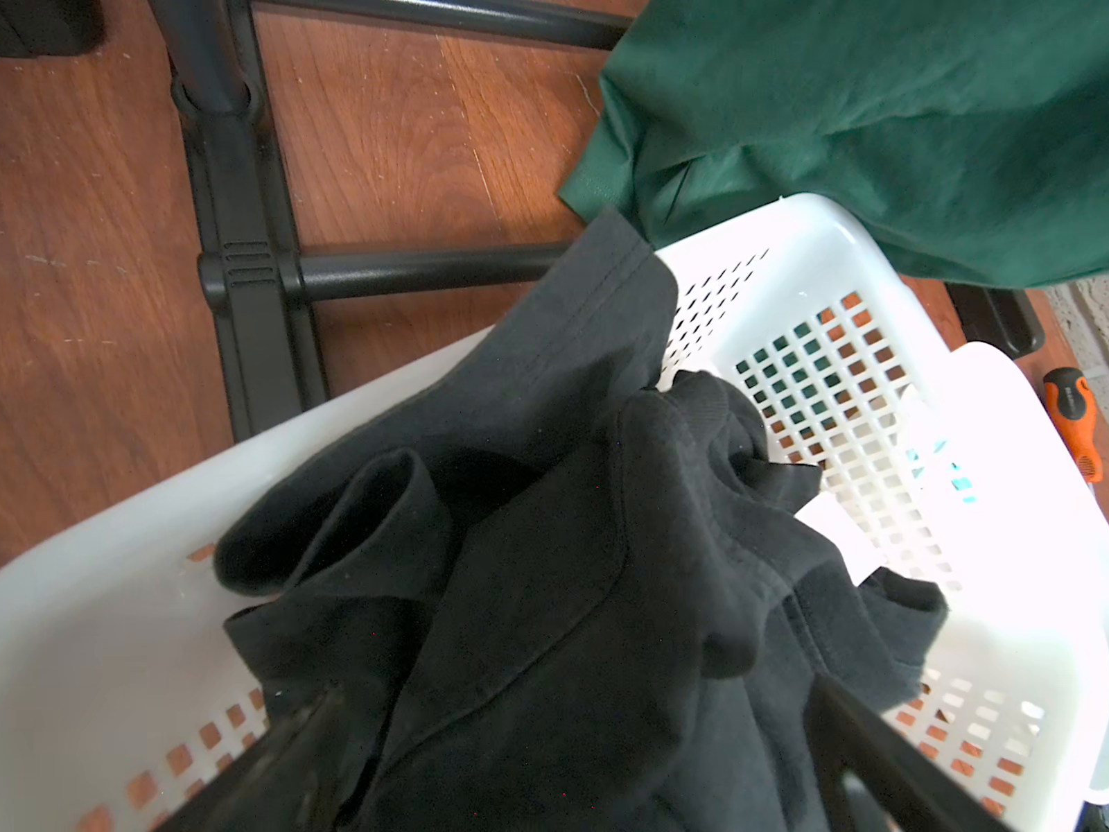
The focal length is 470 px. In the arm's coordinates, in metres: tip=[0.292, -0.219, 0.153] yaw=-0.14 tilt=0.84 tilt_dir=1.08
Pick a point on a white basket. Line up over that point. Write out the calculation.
White basket: at (93, 700)
Where the gripper would land: (473, 634)
Offset right in the picture ≈ -0.100 m
Offset up in the picture ≈ -0.004 m
Picture right, in the arm's axes = (cos(yaw), sin(yaw)) = (cos(-0.14), sin(-0.14)) = (0.990, -0.140)
Picture up, in the arm's axes = (-sin(yaw), cos(yaw)) = (0.140, 0.990)
Move = offset right · picture right + offset up · picture up = -0.100 · (0.990, -0.140) + (-0.004) · (0.140, 0.990) = (-0.100, 0.010) m
Target = tip + move = (0.292, -0.219) + (-0.100, 0.010) = (0.192, -0.209) m
Length of the move = √((-0.100)² + 0.010²) = 0.100 m
Lined up to begin with (within 0.02 m)? 0.100 ≥ 0.02, so no
